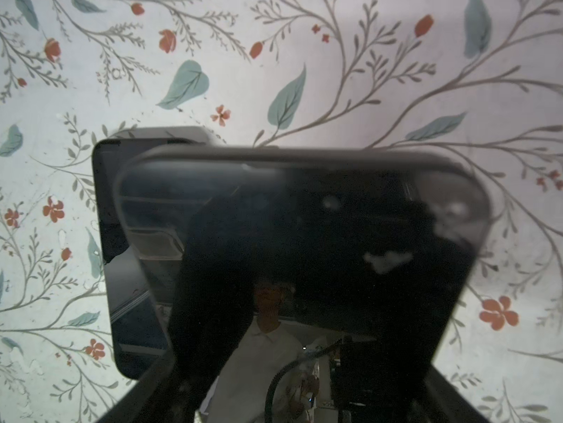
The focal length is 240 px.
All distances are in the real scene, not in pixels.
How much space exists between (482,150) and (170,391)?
159mm

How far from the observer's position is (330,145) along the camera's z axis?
12.6 centimetres

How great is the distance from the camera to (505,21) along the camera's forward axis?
102 mm

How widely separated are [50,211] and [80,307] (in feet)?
0.213

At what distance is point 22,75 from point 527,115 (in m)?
0.289

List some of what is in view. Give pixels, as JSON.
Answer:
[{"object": "phone", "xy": [303, 191]}]

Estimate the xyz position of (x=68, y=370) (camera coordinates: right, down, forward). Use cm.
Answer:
(-15.7, 11.0, 18.7)

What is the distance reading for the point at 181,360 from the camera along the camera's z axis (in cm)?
8.0

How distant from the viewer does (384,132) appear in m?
0.119

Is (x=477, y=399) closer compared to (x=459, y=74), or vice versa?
(x=459, y=74)

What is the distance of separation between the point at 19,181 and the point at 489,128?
286 mm

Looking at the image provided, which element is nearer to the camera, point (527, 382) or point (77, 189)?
point (527, 382)

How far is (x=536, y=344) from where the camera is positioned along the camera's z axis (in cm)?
12.0

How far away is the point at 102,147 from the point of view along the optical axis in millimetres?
143

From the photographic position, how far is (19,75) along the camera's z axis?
6.20 inches

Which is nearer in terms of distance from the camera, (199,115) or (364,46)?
(364,46)

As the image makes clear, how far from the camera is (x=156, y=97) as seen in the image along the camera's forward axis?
14.1 cm

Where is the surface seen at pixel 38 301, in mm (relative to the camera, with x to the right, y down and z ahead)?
(-174, 60, 182)
